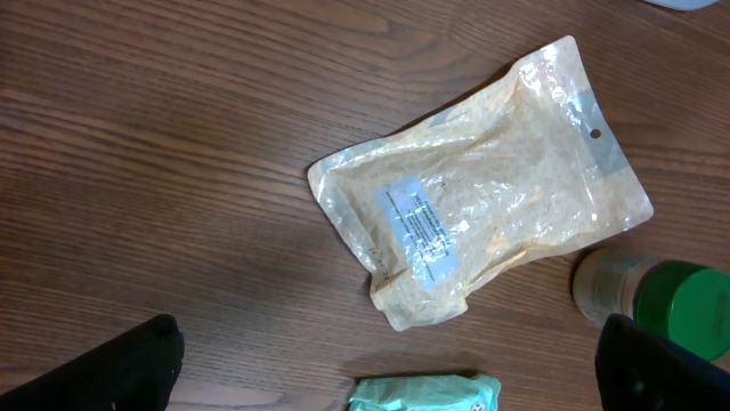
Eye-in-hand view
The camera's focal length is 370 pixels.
Input: how far away is the spot at pixel (654, 162) from the spot at pixel (404, 264)
In mm, please. Leave out the unit.
Output: 261
Input: Which has more distance from the camera: the spot at pixel (315, 16) or the spot at pixel (654, 162)?
Output: spot at pixel (654, 162)
Input: Camera distance of the spot at pixel (541, 254)? In mm, please. Leave out the unit.
Output: 291
Input: The spot at pixel (528, 364): less than 100 mm from camera? Yes or no?
Output: No
